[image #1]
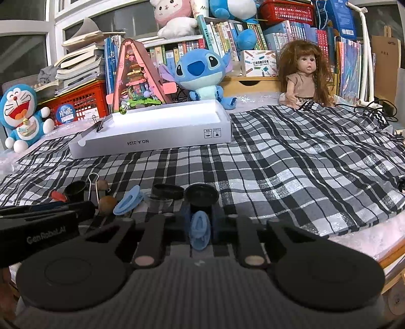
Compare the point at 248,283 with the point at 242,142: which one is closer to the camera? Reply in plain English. The nearer one is the point at 248,283.
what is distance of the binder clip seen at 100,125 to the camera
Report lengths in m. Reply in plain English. 0.409 metres or so.
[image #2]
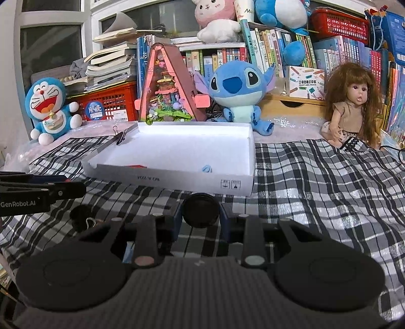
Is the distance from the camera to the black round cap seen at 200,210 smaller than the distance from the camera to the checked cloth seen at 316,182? yep
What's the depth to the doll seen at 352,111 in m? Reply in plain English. I'd say 0.363 metres.
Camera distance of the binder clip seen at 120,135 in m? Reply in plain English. Roughly 0.411 metres.
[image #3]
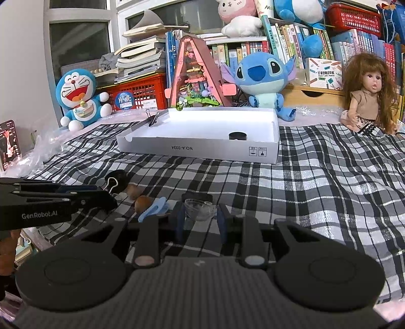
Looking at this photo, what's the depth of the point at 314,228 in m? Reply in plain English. Roughly 0.153 metres.
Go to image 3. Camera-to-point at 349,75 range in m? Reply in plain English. Estimated at 0.357 metres.
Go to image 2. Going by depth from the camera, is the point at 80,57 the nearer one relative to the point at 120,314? nope
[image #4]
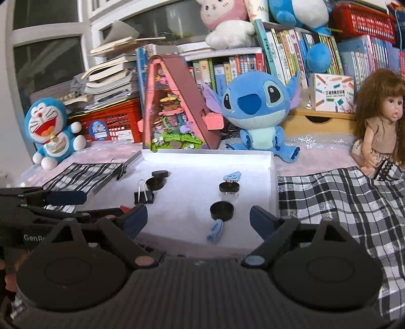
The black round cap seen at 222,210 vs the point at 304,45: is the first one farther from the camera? nope
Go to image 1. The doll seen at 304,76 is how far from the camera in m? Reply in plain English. 0.474 metres.
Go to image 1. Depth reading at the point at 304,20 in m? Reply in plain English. The depth is 0.492 metres.
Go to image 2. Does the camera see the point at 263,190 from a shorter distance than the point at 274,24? yep
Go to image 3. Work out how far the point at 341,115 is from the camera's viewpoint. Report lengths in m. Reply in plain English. 0.413 metres, roughly.
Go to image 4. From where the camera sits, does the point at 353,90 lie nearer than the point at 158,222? nope
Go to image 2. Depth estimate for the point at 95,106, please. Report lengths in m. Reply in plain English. The point at 95,106 sits about 0.614 metres away.
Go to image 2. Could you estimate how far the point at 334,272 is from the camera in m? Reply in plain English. It's roughly 0.041 metres from the lens.
